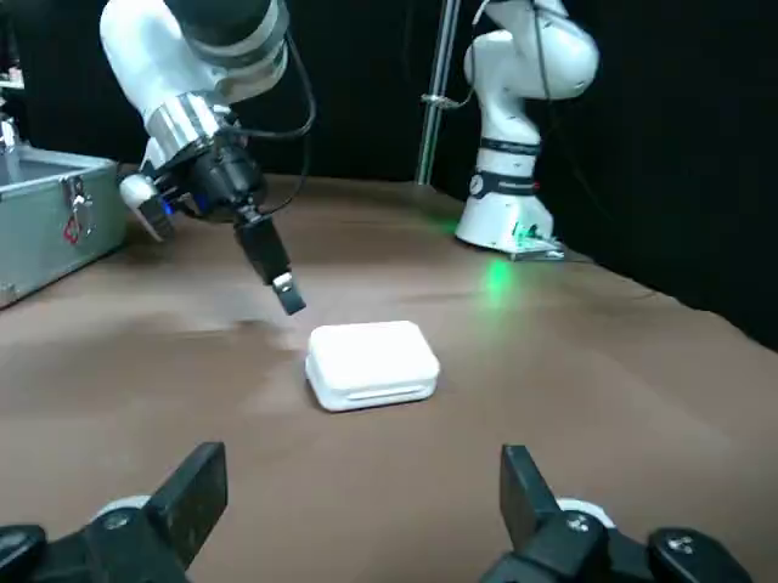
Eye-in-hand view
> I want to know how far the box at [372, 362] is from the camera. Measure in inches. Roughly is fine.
16in
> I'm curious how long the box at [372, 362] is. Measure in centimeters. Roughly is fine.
12cm
